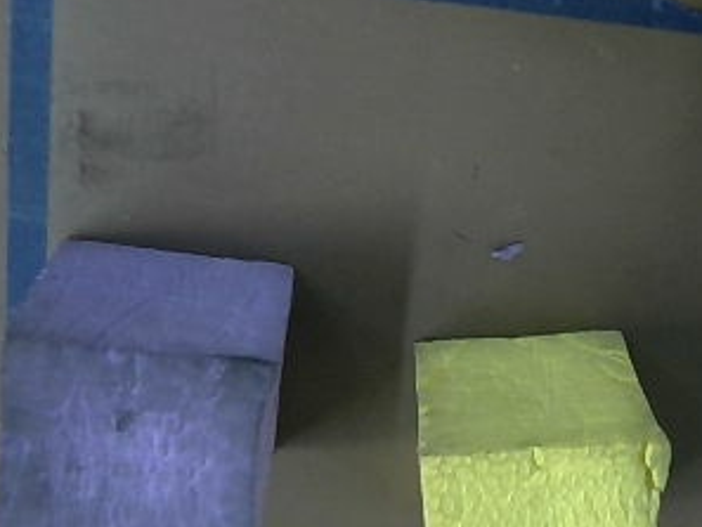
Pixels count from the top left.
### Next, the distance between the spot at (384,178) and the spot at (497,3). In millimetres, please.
Roughly 55mm.

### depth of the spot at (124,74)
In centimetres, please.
That's 28.2cm.

